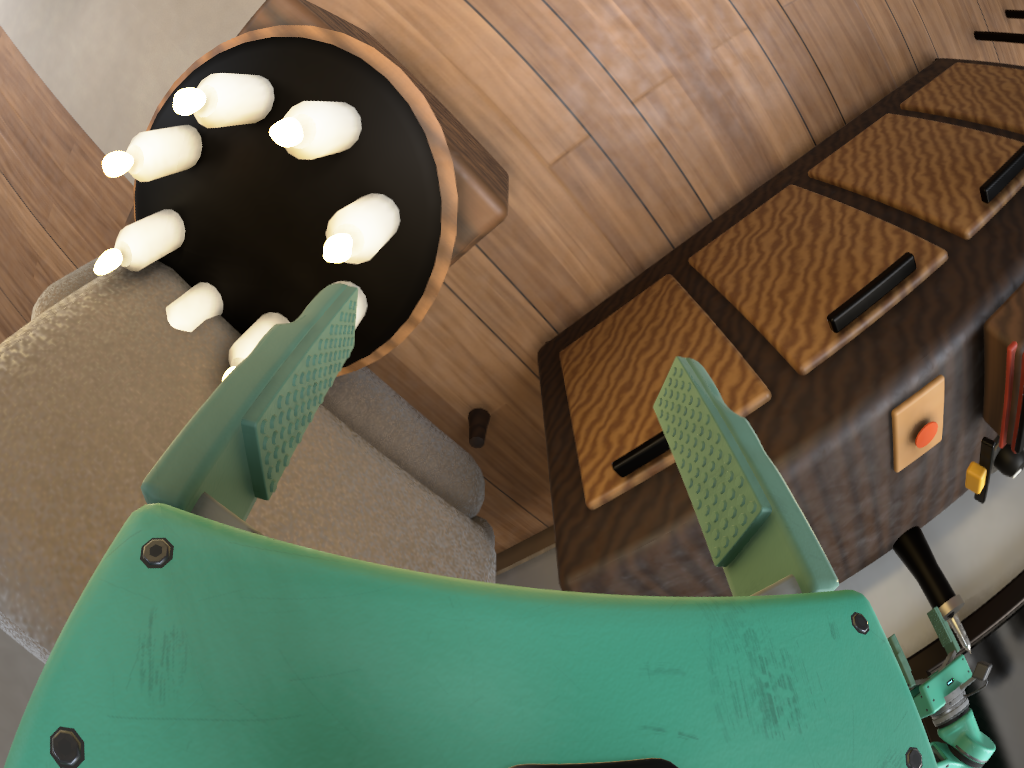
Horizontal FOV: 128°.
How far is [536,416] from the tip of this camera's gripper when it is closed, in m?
1.250

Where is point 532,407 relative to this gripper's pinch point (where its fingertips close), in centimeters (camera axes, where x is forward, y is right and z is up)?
(122.5, 6.0, -8.1)

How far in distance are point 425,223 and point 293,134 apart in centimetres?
23.5

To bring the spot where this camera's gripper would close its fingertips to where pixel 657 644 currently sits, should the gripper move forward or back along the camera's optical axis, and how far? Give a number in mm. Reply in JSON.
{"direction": "back", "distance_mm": 102}

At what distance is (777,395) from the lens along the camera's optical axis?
57.7 centimetres

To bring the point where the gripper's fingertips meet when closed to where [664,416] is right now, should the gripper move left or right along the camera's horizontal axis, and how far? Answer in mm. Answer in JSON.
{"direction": "right", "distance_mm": 49}

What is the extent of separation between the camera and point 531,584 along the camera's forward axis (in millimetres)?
1549

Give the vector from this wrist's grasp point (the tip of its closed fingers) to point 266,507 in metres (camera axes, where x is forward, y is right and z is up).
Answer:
(0.365, -0.314, -0.168)

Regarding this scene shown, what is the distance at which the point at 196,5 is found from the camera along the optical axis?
26.56 inches

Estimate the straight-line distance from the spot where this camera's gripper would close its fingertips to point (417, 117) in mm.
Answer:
519

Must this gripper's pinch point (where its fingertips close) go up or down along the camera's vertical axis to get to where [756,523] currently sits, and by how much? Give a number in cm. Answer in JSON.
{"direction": "down", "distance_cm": 4.3}

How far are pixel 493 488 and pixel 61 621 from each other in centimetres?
138.0

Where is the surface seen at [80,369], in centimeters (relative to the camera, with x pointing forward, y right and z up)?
(36.7, -50.7, 1.7)

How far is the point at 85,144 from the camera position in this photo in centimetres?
83.7

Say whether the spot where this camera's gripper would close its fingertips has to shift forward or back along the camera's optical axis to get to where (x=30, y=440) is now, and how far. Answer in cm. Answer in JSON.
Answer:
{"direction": "forward", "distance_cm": 13.3}

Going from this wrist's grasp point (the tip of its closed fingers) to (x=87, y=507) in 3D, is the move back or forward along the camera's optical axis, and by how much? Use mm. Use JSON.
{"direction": "forward", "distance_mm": 163}

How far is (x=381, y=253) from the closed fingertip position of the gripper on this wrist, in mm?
515

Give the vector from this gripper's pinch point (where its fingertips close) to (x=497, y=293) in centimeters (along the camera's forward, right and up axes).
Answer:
(102.8, -3.9, 22.5)

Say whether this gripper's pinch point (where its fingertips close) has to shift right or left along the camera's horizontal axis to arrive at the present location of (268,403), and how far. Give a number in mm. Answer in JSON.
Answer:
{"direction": "left", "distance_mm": 49}

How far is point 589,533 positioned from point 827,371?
42.5cm
